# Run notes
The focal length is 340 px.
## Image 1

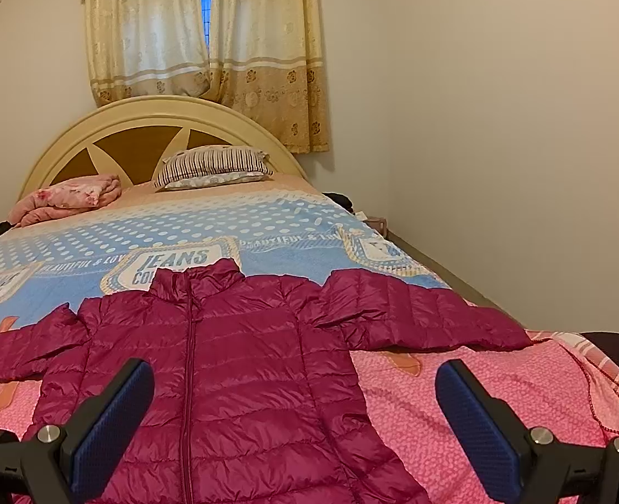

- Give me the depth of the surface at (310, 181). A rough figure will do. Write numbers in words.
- two hundred fifteen centimetres
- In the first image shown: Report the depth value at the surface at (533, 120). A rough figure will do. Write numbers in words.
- one hundred ten centimetres
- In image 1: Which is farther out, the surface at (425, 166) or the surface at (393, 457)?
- the surface at (425, 166)
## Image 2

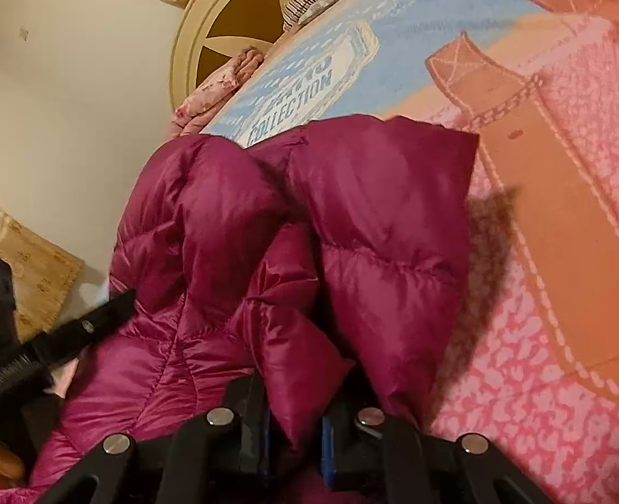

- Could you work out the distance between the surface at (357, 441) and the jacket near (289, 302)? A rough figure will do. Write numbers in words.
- five centimetres
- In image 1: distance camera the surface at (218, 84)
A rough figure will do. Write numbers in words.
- one hundred eighty centimetres
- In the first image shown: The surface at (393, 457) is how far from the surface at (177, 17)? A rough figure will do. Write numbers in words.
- two hundred twenty-four centimetres
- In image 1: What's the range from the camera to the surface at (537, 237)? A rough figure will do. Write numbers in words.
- one hundred twenty-one centimetres
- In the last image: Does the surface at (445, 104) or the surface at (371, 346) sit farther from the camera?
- the surface at (445, 104)
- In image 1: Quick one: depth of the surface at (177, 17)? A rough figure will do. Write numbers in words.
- one hundred fifty-eight centimetres
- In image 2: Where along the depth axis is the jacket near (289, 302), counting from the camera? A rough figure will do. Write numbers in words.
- ten centimetres
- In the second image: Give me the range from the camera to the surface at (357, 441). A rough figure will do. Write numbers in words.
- seven centimetres
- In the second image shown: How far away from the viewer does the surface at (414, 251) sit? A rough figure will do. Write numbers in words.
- ten centimetres
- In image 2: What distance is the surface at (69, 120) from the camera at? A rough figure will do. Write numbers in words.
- one hundred seventy centimetres
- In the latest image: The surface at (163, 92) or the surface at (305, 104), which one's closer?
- the surface at (305, 104)
